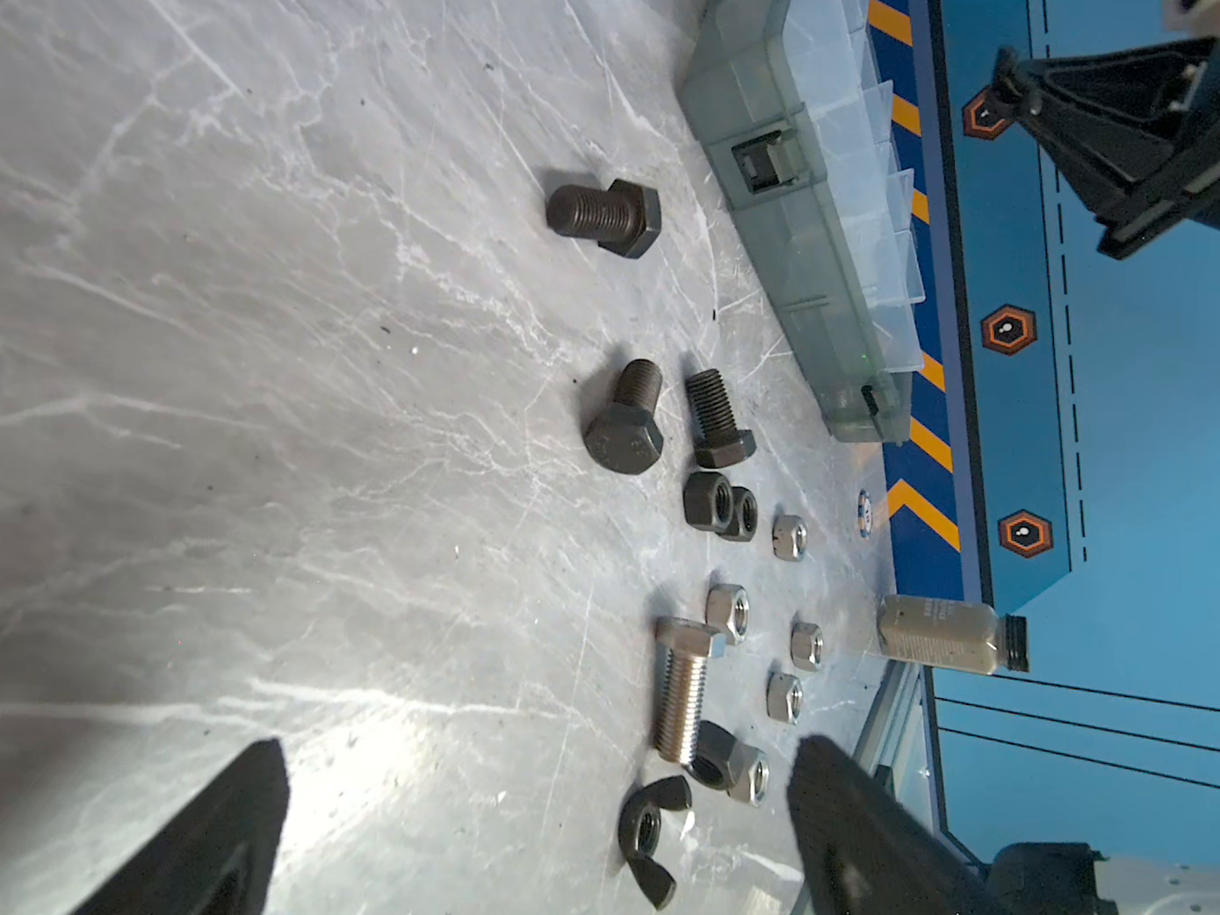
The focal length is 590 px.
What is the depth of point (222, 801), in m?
0.078
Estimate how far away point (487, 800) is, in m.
0.168
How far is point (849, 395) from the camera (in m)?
0.409
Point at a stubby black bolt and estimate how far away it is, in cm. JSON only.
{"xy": [730, 443], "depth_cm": 26.3}
